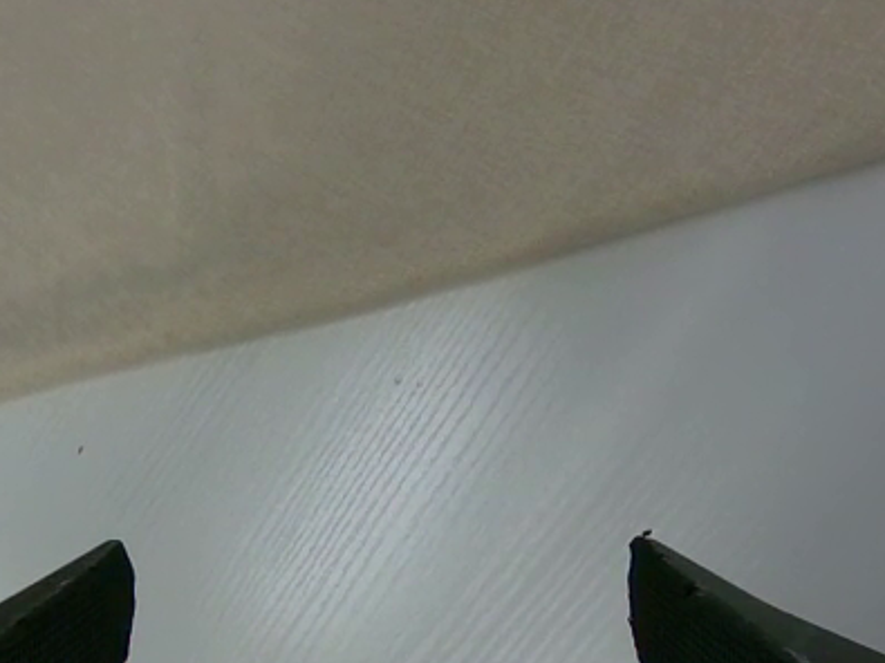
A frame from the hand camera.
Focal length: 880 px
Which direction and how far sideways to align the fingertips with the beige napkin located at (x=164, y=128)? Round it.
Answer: Looks like 3 in to the left.
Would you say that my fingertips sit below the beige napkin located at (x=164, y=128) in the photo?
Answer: Yes.
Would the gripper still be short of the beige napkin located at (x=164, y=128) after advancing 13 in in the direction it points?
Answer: No.
